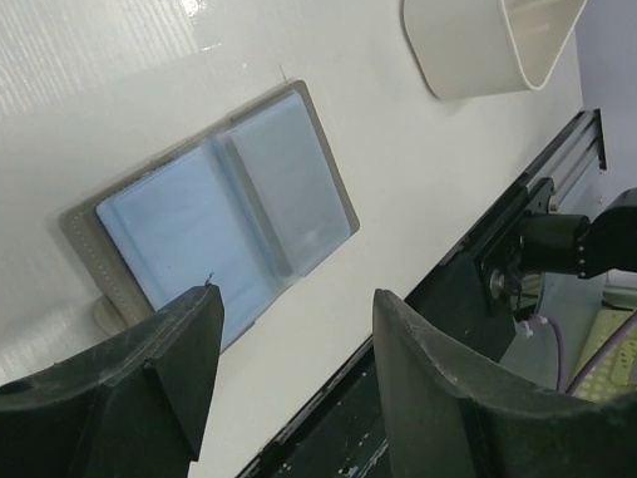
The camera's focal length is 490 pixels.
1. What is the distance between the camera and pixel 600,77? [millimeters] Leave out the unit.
683
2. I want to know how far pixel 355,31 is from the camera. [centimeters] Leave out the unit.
32.8
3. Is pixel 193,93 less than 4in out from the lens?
no
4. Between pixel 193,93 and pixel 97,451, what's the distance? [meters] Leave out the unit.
0.207
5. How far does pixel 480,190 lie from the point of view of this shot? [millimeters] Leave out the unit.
470
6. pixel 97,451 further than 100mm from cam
no
